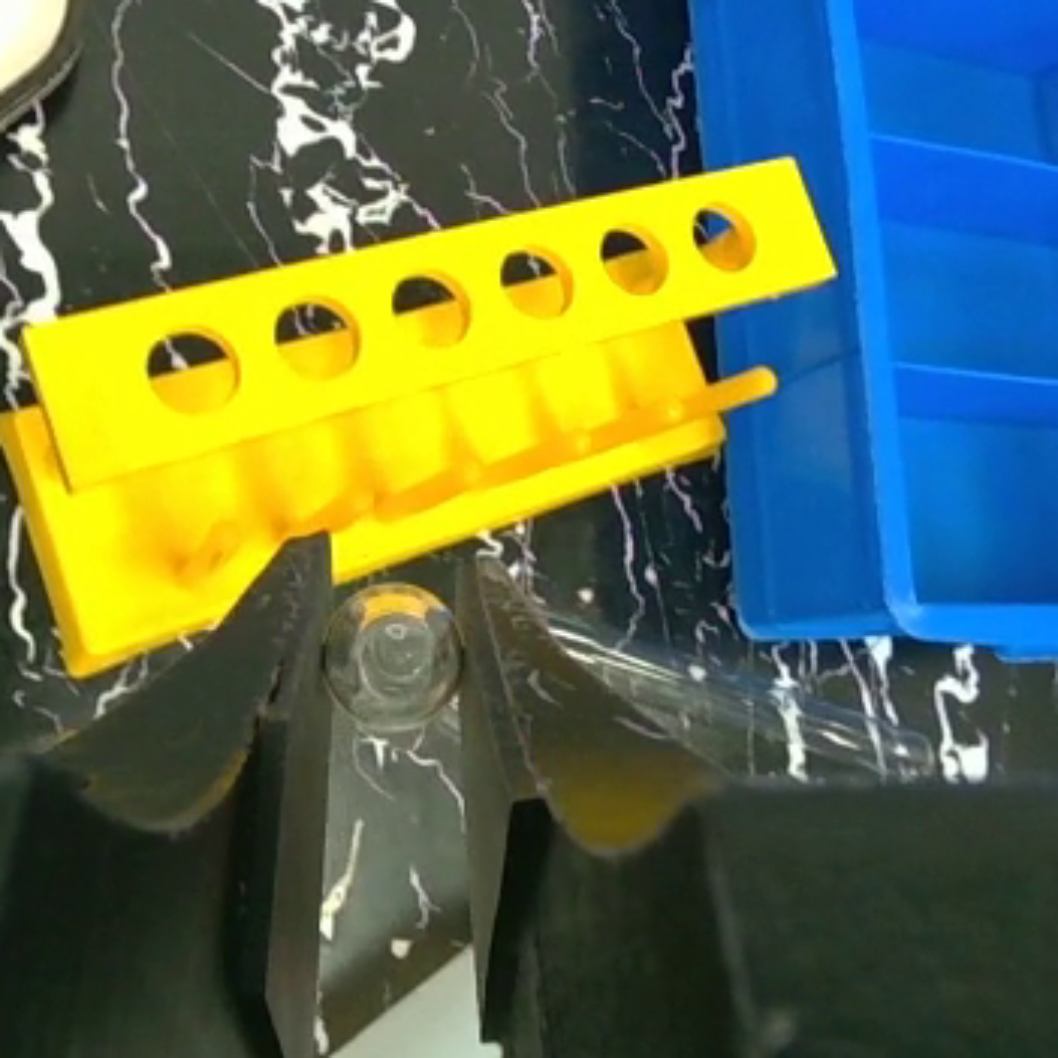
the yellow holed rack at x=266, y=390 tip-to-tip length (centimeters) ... 24.3
